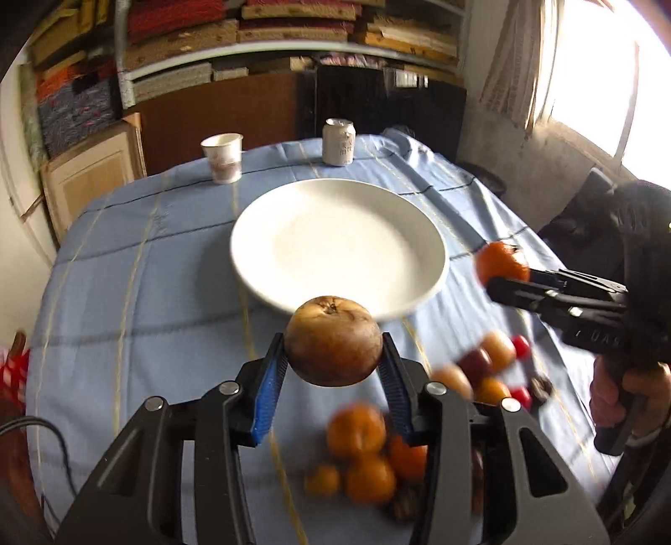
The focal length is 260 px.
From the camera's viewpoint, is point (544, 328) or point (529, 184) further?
point (529, 184)

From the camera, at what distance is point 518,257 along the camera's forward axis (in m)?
0.15

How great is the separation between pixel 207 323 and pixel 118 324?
0.413 feet

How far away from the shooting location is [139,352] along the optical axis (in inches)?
8.21

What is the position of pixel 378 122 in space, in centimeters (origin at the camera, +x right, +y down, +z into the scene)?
(24.8, -81.3, 117.2)

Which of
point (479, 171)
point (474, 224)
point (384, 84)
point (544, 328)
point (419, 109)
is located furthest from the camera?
point (479, 171)

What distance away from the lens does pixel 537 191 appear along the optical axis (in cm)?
107.1

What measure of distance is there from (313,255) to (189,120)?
112.1 cm

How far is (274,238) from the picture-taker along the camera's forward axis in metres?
0.32

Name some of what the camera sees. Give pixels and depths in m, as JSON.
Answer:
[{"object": "drink can", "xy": [338, 141], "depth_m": 0.454}, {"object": "blue tablecloth", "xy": [126, 294], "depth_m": 0.252}, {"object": "paper cup", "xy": [222, 157], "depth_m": 0.392}, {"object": "brownish round fruit", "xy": [333, 341], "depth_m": 0.097}, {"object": "white plate", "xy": [335, 235], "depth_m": 0.341}]

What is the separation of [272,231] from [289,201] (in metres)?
0.06

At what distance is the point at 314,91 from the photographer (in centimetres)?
100.2

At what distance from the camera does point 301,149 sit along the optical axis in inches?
21.15

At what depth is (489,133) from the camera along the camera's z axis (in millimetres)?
1215

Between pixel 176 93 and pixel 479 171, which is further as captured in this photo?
pixel 479 171

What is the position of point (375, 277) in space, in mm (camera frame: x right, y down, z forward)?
(51, 1, 296)

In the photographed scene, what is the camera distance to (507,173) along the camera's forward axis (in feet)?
4.03

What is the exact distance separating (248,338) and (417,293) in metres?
0.18
